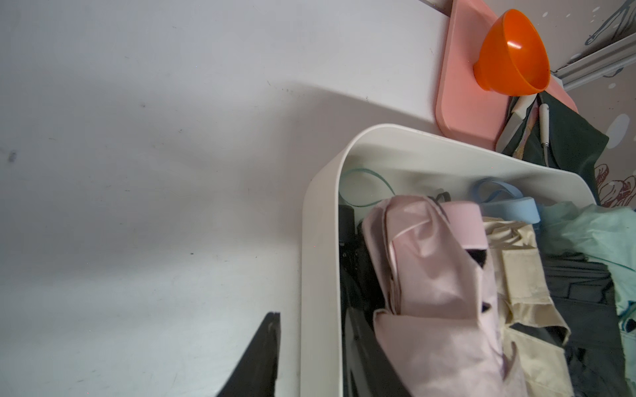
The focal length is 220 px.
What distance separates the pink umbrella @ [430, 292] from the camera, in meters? roughly 0.117 meters
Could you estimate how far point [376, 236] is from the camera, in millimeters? roughly 140 millimeters
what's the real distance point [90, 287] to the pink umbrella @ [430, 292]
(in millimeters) roughly 196 millimeters
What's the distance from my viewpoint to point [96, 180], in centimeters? roughly 14.3 centimeters
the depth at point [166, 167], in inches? roughly 6.3 inches
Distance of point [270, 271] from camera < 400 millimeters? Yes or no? yes
